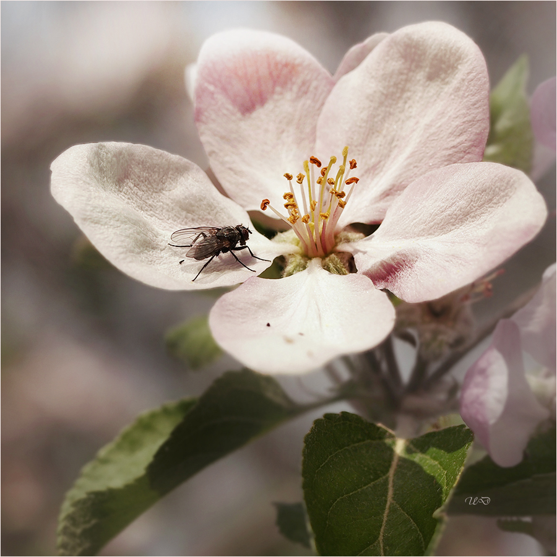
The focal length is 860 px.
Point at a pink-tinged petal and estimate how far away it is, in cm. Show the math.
Pixel: (151, 213)
Edges: (54, 161), (260, 271)
Size in pixels = √((260 − 54)² + (271 − 161)²) = 234 px
Real size ≈ 2.0 cm
Depth = focal length × real size ÷ size in pixels = 860 × 2.0 ÷ 234 = 7.4 cm
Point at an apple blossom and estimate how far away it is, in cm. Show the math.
Pixel: (360, 148)
Edges: (78, 223), (523, 174)
Size in pixels = √((523 − 78)² + (223 − 174)²) = 448 px
Real size ≈ 3.9 cm
Depth = focal length × real size ÷ size in pixels = 860 × 3.9 ÷ 448 = 7.5 cm
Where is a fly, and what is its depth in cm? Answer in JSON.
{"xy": [213, 243], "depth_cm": 7.3}
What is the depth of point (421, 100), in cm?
7.6
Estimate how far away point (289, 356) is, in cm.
6.1
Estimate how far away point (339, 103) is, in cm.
7.8
